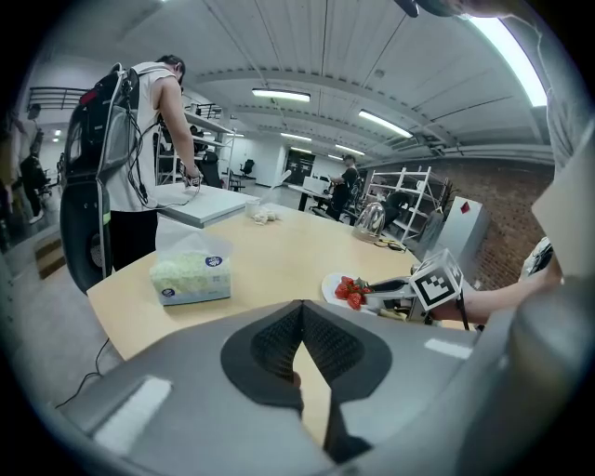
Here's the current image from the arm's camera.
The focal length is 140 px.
Operator: Which one is more in the foreground, the spot at pixel 345,191 or the plate at 332,289?
Robot: plate at 332,289
Operator: When you look at this photo, can you tell me which of the two, the spot at pixel 302,113 or the spot at pixel 288,286, is positioned farther away from the camera that took it?
Robot: spot at pixel 302,113
Operator: What's the as-the-crow-flies distance from the plate at 332,289 to the spot at pixel 184,197 (m)? A rough figure will do.
Robot: 0.9
Operator: Given 1 meter, is the spot at pixel 322,112 nearer the camera than that?
Robot: No.
Operator: From the camera's point of view, is the spot at pixel 310,107 or the spot at pixel 184,197 farther away?
Robot: spot at pixel 310,107
Operator: Please determine how far apart the spot at pixel 240,238 and the spot at pixel 322,112 are. [m] A rough figure will do.
Robot: 4.2
Operator: What's the z-distance of the spot at pixel 240,238 from the camera (m)? A rough figure will do.
Robot: 0.4
